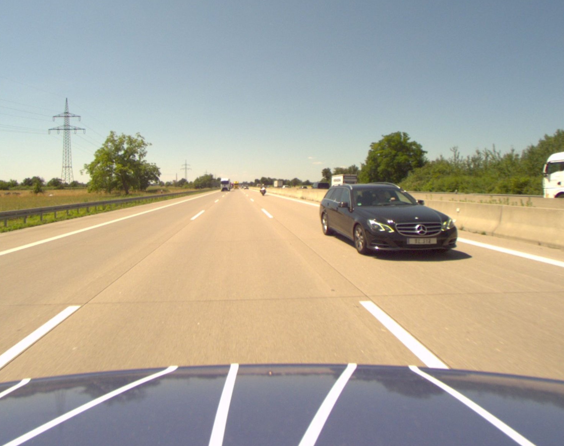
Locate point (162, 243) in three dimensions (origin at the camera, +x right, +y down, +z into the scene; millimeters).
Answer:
(-3652, 604, 10102)

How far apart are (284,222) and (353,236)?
443cm

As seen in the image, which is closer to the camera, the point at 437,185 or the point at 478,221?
the point at 478,221

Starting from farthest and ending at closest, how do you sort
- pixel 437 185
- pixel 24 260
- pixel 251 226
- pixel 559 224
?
pixel 437 185 → pixel 251 226 → pixel 559 224 → pixel 24 260

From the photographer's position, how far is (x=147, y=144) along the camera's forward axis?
202 ft

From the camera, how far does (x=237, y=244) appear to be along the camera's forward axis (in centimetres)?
971

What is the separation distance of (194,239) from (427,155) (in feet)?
260

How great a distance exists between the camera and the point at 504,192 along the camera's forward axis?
44.4 metres

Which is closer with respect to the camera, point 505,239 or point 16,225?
point 505,239

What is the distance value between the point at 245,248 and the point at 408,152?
7850 centimetres

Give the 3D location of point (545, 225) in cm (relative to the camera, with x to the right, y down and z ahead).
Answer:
(578, -1, 876)

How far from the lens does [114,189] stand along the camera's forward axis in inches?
2784

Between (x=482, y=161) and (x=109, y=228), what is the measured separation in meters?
63.9

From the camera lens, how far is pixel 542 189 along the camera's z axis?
40512mm

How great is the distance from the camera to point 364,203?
38.1ft

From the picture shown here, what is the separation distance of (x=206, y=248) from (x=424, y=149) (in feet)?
255

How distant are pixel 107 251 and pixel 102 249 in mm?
230

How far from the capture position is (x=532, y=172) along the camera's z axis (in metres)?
45.3

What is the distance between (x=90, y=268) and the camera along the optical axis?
22.7 ft

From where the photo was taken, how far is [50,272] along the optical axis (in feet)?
21.8

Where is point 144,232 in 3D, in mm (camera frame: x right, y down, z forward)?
(-5134, 342, 12281)

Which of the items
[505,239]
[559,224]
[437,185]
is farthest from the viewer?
[437,185]

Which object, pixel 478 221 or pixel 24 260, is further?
pixel 478 221
